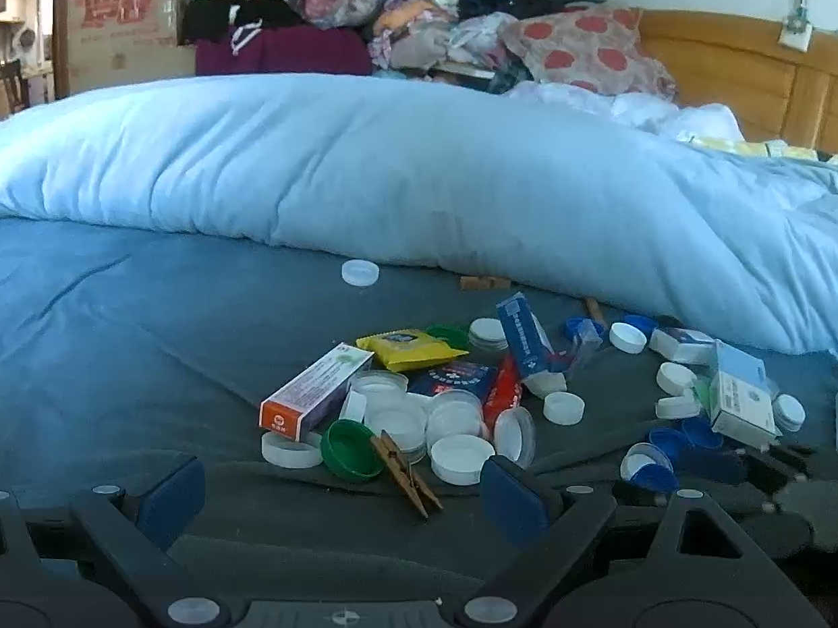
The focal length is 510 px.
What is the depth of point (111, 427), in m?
0.32
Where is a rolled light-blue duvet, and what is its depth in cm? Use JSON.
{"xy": [334, 169], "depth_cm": 55.7}
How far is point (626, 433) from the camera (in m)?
0.33
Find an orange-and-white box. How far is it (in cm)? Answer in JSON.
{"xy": [314, 393], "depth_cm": 33.3}
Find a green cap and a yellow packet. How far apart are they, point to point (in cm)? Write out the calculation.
Green cap: pixel (351, 449), depth ≈ 29.6 cm
Yellow packet: pixel (412, 348), depth ≈ 38.0 cm
Gap across the image ≈ 7.5 cm
Depth gap = 38.0 − 29.6 = 8.4 cm
Total distance = √(gap across the image² + depth gap²) = √(7.5² + 8.4²) = 11.3 cm
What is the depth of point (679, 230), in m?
0.47
